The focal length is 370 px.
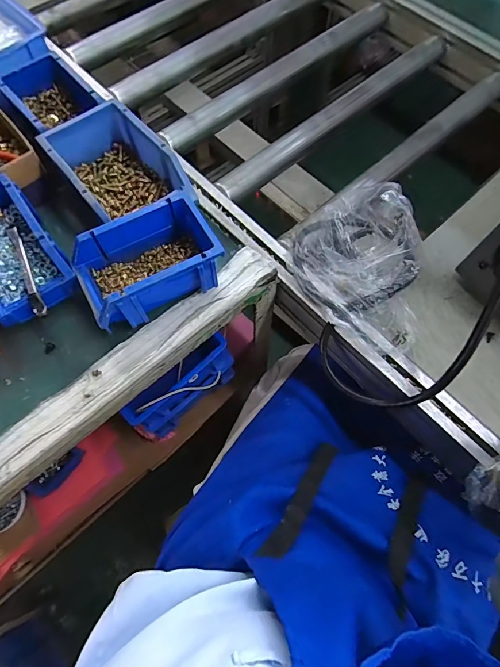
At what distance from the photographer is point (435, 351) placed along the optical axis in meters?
0.470

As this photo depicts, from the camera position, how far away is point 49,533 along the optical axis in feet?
2.255

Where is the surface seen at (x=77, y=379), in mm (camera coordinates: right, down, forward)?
(-198, 53, 426)

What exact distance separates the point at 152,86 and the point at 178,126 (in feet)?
0.425

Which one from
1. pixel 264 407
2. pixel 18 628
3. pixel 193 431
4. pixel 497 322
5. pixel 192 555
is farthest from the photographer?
pixel 18 628

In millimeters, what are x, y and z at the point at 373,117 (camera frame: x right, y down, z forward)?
(467, -817, 1403)

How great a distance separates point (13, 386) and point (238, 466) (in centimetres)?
29.4

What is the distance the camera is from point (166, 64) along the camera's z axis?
704mm

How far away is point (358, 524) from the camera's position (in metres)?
0.448

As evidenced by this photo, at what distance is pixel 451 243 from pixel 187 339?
425 mm

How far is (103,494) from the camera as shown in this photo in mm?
712

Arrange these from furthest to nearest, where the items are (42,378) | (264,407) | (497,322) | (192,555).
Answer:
1. (264,407)
2. (497,322)
3. (42,378)
4. (192,555)

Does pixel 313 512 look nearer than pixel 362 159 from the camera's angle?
Yes

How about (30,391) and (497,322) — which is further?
(497,322)

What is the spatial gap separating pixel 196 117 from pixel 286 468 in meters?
0.593

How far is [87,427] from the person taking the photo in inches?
16.44

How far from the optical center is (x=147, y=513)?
1.043 meters

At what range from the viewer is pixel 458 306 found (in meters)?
0.492

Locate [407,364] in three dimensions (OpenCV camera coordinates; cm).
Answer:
(19.7, 3.8, 46.4)

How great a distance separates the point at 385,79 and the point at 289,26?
1132mm

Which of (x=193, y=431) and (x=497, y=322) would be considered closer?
(x=497, y=322)

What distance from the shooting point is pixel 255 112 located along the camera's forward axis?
4.298 ft

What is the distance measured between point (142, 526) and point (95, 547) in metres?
0.127
